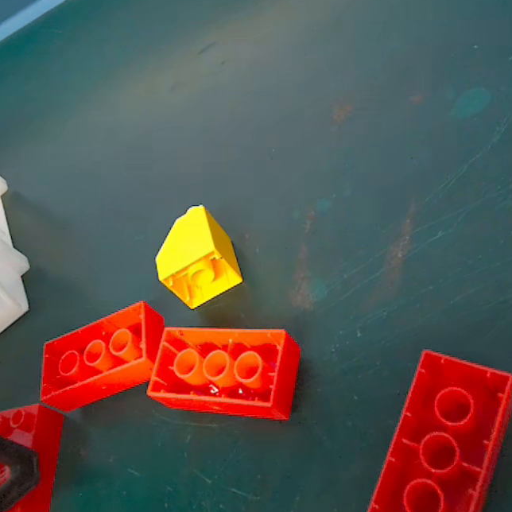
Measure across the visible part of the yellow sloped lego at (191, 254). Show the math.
Real span ≈ 4.0 cm
Endpoints: (170, 230), (223, 291)
Span in the image = √((223 − 170)² + (291 − 230)²) = 81 px
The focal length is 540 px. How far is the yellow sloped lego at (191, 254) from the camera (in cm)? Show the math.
Depth = focal length × real span ÷ span in the image = 540 × 4.0 ÷ 81 = 26.7 cm
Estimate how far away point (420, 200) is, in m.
0.26
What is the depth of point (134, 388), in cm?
28.1
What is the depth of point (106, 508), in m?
0.26
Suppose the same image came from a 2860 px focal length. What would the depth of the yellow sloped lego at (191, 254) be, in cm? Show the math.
Depth = focal length × real span ÷ span in the image = 2860 × 4.0 ÷ 81 = 141.2 cm
